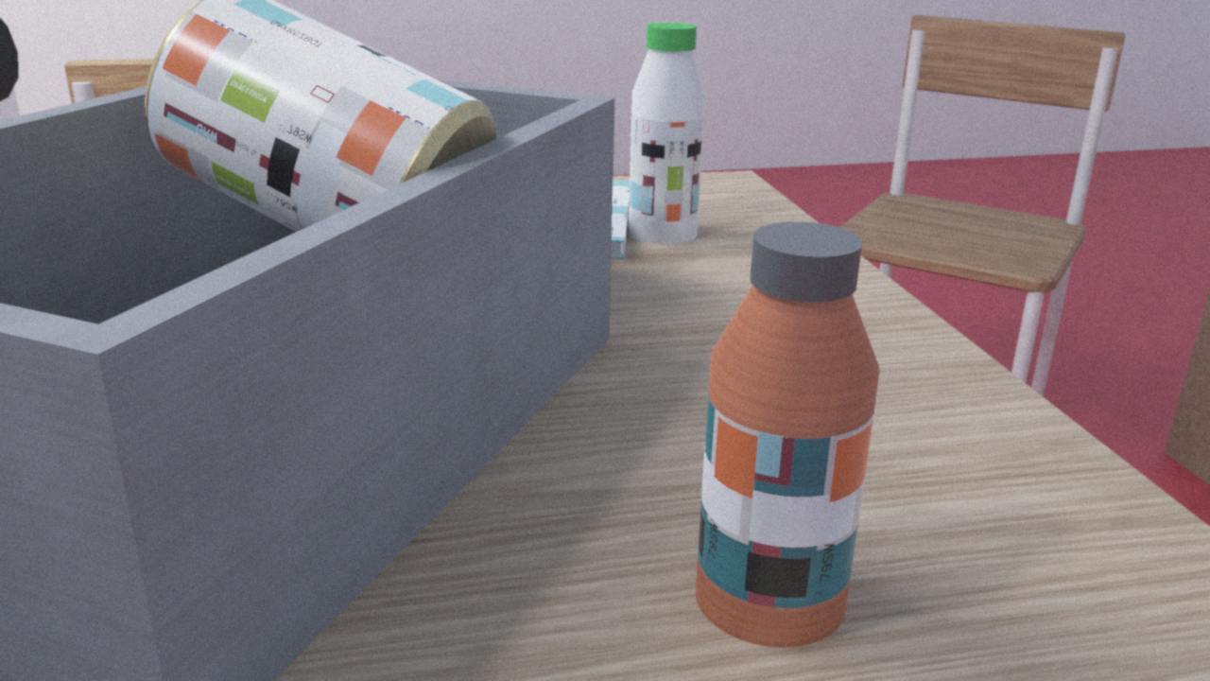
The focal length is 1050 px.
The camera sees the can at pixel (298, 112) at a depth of 36 cm.
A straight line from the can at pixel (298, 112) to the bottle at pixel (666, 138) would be 31 cm long.
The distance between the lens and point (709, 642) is 32 cm.
